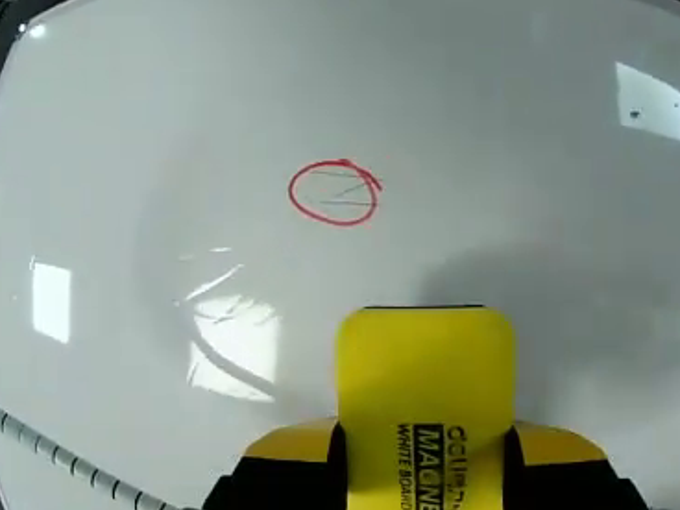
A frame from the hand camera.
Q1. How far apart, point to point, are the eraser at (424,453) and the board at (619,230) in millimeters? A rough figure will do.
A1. about 134 mm

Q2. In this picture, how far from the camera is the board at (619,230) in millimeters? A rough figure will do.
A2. about 143 mm

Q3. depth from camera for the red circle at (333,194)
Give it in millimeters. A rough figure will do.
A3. about 171 mm

